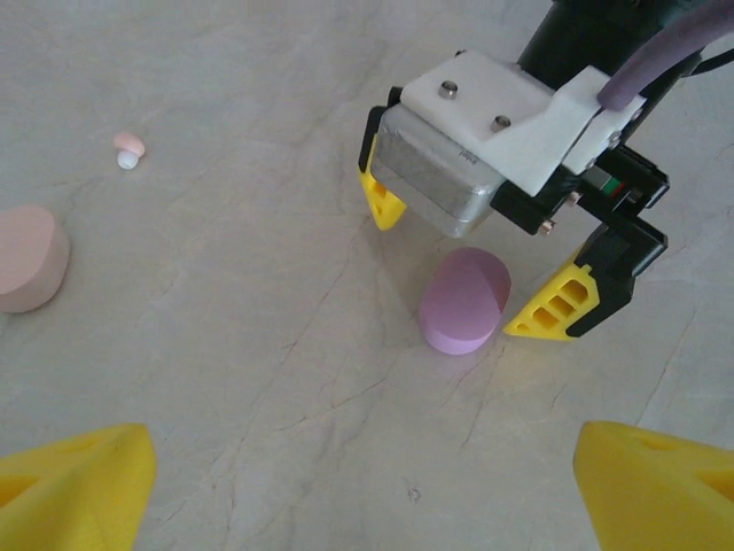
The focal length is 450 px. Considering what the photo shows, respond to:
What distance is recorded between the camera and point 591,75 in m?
0.147

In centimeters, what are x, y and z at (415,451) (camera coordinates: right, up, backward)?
(2.6, -8.3, -21.3)

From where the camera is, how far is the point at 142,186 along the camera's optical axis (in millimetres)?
293

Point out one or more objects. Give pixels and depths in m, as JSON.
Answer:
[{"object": "pink case", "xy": [25, 258], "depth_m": 0.232}, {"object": "purple case", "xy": [461, 303], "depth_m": 0.227}, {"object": "pink earbud", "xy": [127, 148], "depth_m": 0.294}]

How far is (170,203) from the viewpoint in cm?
28.6

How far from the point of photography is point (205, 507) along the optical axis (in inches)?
7.73

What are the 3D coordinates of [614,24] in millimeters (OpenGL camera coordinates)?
(88, 88, -155)

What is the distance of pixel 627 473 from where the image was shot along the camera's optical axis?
0.250 feet

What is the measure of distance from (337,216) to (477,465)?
0.163 m

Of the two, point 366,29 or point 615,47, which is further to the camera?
point 366,29

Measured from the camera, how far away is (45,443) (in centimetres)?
20.7

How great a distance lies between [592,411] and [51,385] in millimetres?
272

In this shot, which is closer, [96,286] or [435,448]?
[435,448]

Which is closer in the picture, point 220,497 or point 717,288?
point 220,497

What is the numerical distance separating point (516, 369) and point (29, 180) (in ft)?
1.062

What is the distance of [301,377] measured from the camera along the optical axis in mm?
230

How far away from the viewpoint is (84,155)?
1.000 ft

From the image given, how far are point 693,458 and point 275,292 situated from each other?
0.211 m
